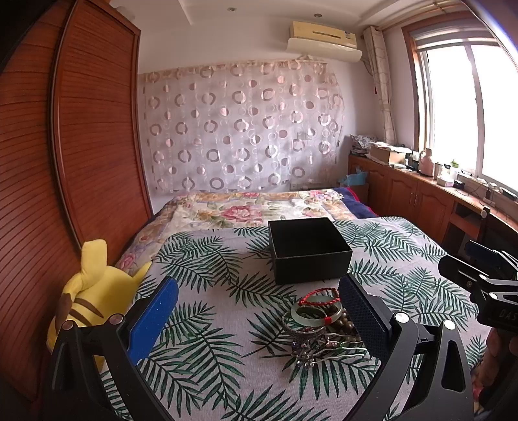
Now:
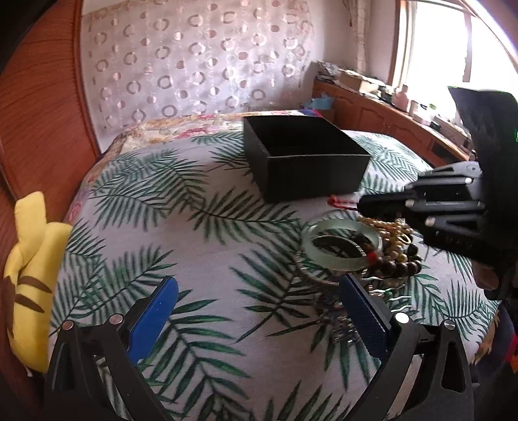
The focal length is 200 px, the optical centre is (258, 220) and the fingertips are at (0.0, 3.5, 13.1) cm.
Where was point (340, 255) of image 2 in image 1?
[314, 317]
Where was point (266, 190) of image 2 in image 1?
[276, 277]
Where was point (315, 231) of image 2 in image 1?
[302, 303]
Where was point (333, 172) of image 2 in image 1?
[324, 264]
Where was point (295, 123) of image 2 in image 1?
[304, 224]
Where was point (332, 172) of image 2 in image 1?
[323, 265]
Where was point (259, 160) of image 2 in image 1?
[274, 257]
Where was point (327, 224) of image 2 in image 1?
[311, 299]
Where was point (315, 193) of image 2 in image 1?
[312, 278]
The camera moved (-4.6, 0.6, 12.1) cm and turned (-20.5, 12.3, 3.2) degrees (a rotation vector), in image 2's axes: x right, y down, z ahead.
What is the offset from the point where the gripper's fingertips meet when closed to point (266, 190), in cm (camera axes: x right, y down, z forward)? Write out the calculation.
Match in image 1: (276, 277)
Lens distortion: small
With the camera's turn undone = (276, 277) rotated by (20.5, -12.3, -3.2) degrees = (234, 204)
Disparity in x = 234 - 266 = -32 px
Pixels from centre = 234 - 258 = -24 px
Depth = (focal length * move right - pixels from centre * move ahead) / disparity = (200 * (-4.6) - (-24) * 12.1) / (-32) = (-920 - (-290.4)) / (-32) = -629.6 / (-32) = 19.7 cm
Right of the camera = (x - centre x) * depth / focal length = (266 - 258) * 19.7 / 200 = 0.8 cm
Down from the camera = (y - centre y) * depth / focal length = (190 - 220) * 19.7 / 200 = -3.0 cm
From the fingertips = (right, down, depth) - fingertips = (0.8, -3.0, 19.7) - (0.0, 3.5, 13.1) = (0.8, -6.5, 6.6) cm
Between the fingers? no
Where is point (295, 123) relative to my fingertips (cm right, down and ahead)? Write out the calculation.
Match in image 1: (304, 224)
Lens distortion: significant, but it mostly cancels in the depth
With the camera's turn undone = (304, 224) rotated by (20.5, -12.3, -3.2) degrees = (259, 149)
Disparity in x = 259 - 295 = -36 px
Pixels from centre = 259 - 258 = 1 px
Depth = (focal length * move right - pixels from centre * move ahead) / disparity = (200 * (-4.6) - 1 * 12.1) / (-36) = (-920 - 12.1) / (-36) = -932.1 / (-36) = 25.9 cm
Right of the camera: about 5.2 cm
Down from the camera: about -13.9 cm
From the fingertips = (right, down, depth) - fingertips = (5.2, -13.9, 25.9) - (0.0, 3.5, 13.1) = (5.2, -17.4, 12.8) cm
Between the fingers? no
